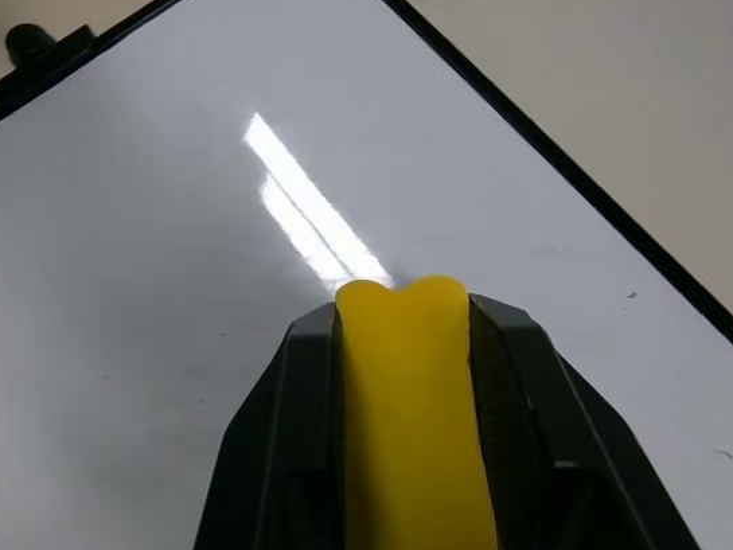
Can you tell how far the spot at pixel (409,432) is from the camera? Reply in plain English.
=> The spot at pixel (409,432) sits about 3.4 in away.
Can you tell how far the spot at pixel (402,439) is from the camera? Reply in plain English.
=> The spot at pixel (402,439) sits about 3.4 in away.
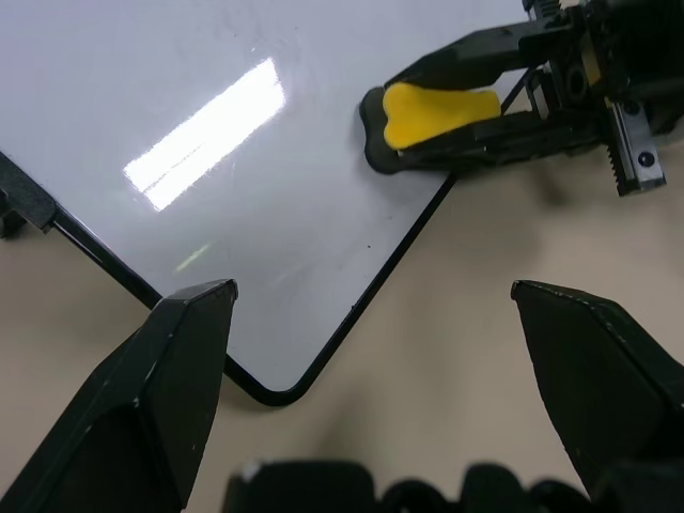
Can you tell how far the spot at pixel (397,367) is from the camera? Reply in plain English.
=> The spot at pixel (397,367) sits about 5.9 in away.
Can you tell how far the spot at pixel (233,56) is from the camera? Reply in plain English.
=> The spot at pixel (233,56) sits about 5.2 in away.
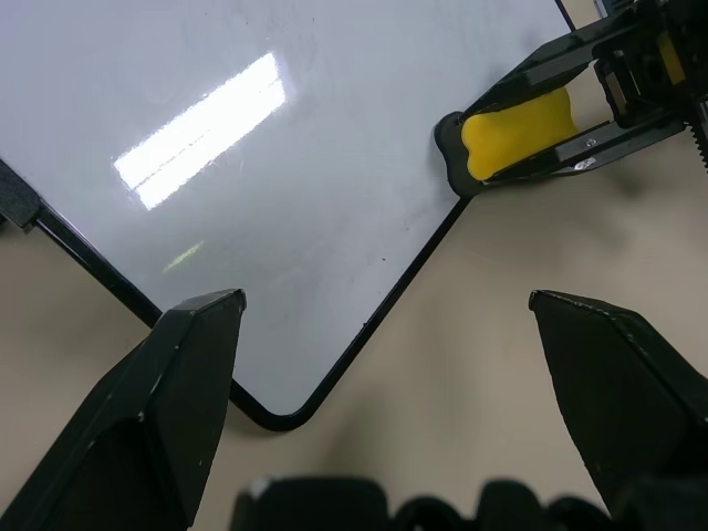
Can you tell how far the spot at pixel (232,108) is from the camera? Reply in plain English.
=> The spot at pixel (232,108) sits about 4.7 in away.
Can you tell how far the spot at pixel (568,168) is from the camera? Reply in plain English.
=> The spot at pixel (568,168) sits about 6.1 in away.
